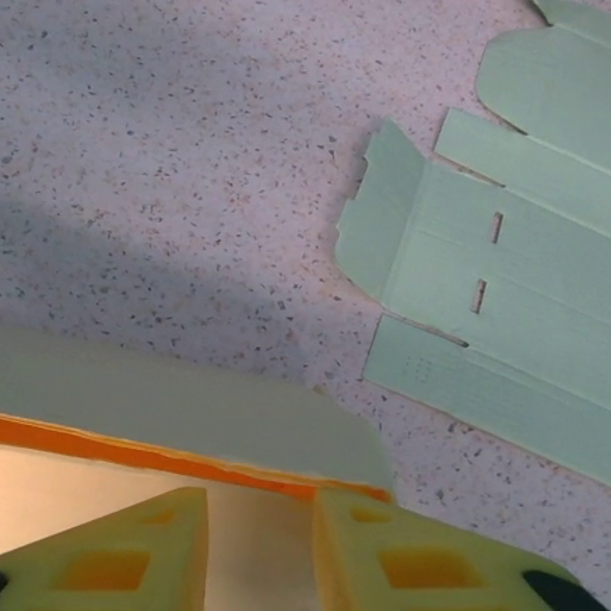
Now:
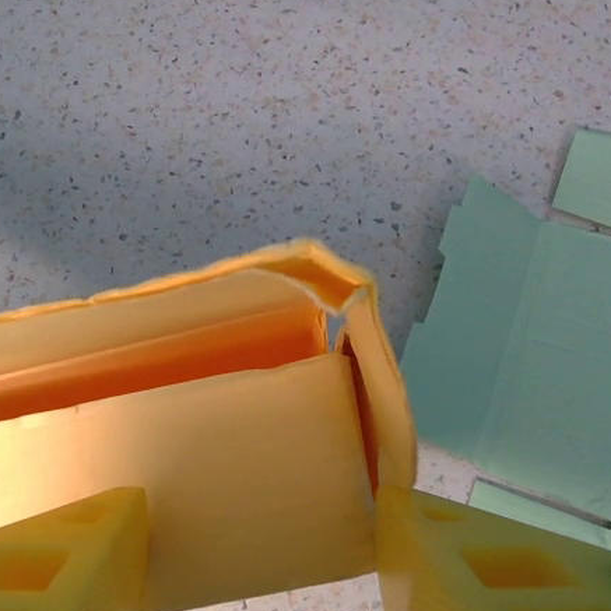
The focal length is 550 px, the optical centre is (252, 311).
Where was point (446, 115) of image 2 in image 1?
[367, 87]
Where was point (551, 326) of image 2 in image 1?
[432, 224]
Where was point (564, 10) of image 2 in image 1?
[443, 38]
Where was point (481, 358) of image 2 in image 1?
[388, 235]
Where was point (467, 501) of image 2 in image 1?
[376, 330]
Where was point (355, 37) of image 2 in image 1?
[307, 28]
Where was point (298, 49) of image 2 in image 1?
[267, 29]
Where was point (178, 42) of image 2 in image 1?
[177, 8]
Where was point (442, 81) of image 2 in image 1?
[365, 66]
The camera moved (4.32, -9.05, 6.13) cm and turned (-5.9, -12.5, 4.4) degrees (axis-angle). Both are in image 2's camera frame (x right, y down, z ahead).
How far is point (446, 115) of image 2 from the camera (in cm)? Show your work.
Match in image 1: (367, 87)
Lens distortion: small
Without the rotation = (367, 87) rotated by (5.9, 12.5, -4.4) degrees = (488, -16)
Shift in y = -16 - 115 = -131 px
Pixels from centre = -16 - 311 = -327 px
Depth = (focal length * move down - pixels from centre * move ahead) / shift = (550 * (-9.05) - (-327) * 6.13) / (-131) = (-4977.5 - (-2004.51)) / (-131) = -2972.99 / (-131) = 22.7 cm
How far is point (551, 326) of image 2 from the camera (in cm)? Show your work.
Match in image 1: (432, 224)
Lens distortion: small
Without the rotation = (432, 224) rotated by (5.9, 12.5, -4.4) degrees = (573, 132)
Shift in y = 132 - 326 = -194 px
Pixels from centre = 132 - 311 = -179 px
Depth = (focal length * move down - pixels from centre * move ahead) / shift = (550 * (-9.05) - (-179) * 6.13) / (-194) = (-4977.5 - (-1097.27)) / (-194) = -3880.23 / (-194) = 20.0 cm
